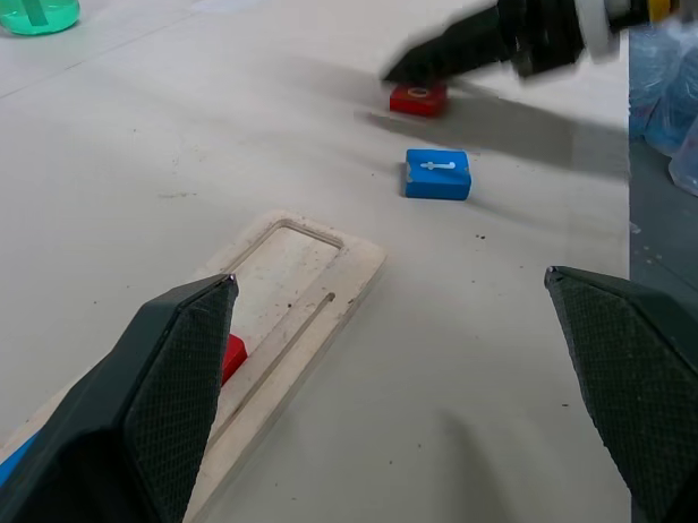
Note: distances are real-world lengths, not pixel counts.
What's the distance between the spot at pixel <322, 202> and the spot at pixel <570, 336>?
Approximately 5.7 inches.
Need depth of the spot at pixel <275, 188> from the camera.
Approximately 8.8 inches.
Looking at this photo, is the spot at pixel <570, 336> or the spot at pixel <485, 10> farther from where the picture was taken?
The spot at pixel <485, 10>.
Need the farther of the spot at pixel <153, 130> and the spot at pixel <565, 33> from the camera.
The spot at pixel <153, 130>.
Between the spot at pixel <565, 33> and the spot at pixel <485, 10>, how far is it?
Approximately 1.7 inches.
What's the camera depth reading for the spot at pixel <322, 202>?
Approximately 8.5 inches.
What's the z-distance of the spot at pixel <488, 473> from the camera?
Approximately 4.9 inches.
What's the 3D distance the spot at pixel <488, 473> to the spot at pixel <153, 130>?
Approximately 9.9 inches.
